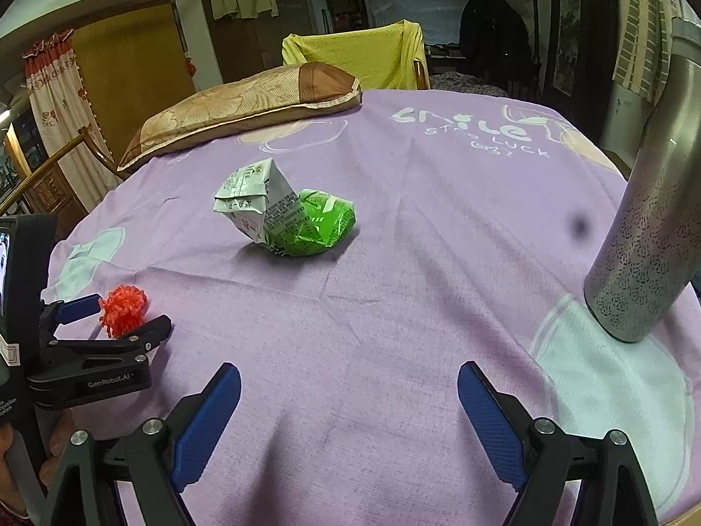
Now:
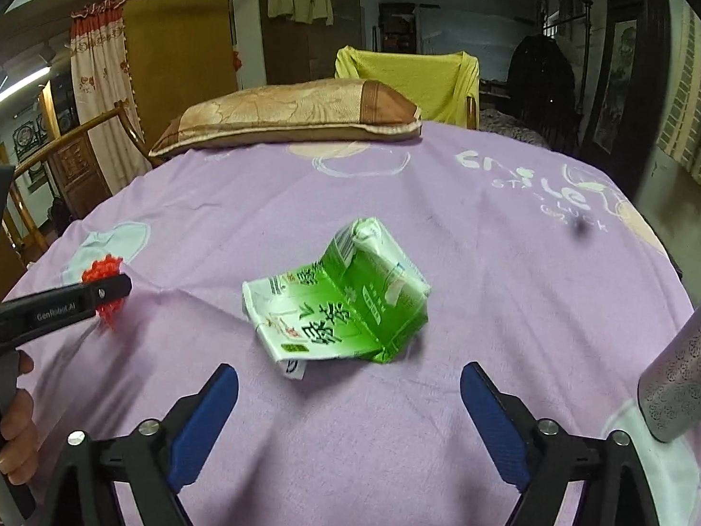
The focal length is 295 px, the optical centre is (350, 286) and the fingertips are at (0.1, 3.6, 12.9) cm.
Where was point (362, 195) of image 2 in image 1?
[300, 163]
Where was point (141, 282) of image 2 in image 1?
[120, 270]
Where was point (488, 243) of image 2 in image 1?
[412, 182]
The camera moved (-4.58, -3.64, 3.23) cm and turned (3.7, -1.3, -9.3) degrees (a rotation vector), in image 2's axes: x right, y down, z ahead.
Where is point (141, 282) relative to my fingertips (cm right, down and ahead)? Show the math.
In image 1: (120, 270)
Lens distortion: too large to triangulate
Estimated depth ≈ 23.1 cm
Right of the camera ≈ -20.1 cm
Down from the camera ≈ -0.4 cm
Offset = (right, down, depth) - fingertips = (-20.1, -0.4, 23.1) - (0.1, 3.6, 12.9) = (-20.2, -4.0, 10.2) cm
Between the fingers? no
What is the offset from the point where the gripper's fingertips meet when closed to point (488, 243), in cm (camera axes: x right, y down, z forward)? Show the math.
In image 1: (412, 182)
Lens distortion: too large to triangulate
Estimated depth ≈ 24.9 cm
Right of the camera ≈ 12.7 cm
Down from the camera ≈ -3.9 cm
Offset = (right, down, depth) - fingertips = (12.7, -3.9, 24.9) - (0.1, 3.6, 12.9) = (12.6, -7.5, 12.0) cm
Between the fingers? no
